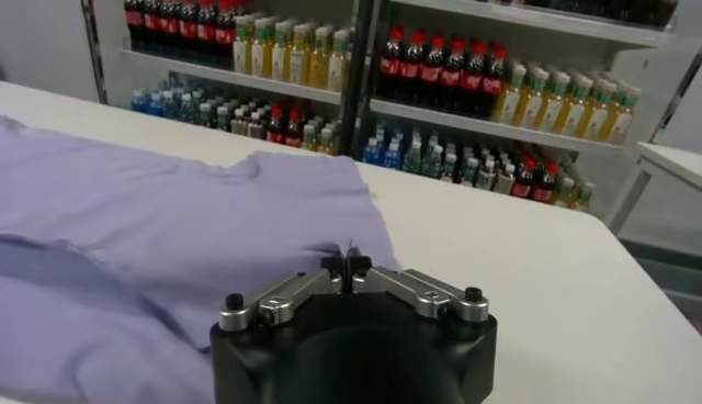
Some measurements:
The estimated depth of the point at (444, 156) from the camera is 139.4 cm.
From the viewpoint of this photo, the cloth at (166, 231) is 34.3 cm away.
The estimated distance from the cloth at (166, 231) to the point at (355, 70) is 96.9 cm.
